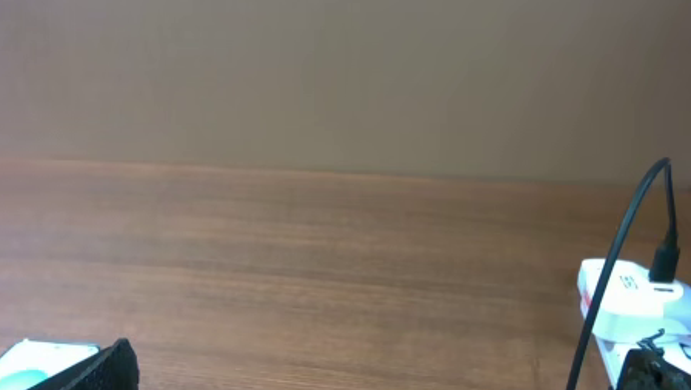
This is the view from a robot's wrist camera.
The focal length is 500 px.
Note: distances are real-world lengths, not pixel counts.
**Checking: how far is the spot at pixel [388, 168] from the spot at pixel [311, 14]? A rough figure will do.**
209 millimeters.

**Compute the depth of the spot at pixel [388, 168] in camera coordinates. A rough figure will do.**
642 millimeters.

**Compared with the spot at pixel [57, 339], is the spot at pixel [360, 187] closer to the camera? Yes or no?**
No.

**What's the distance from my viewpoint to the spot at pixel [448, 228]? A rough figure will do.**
518 millimeters.

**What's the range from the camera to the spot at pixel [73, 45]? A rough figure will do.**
643 millimeters.

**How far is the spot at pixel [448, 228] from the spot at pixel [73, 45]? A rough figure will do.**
516 millimeters.

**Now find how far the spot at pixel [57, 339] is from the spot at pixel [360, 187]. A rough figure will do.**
346 millimeters.

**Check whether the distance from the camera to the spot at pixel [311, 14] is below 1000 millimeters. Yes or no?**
Yes.

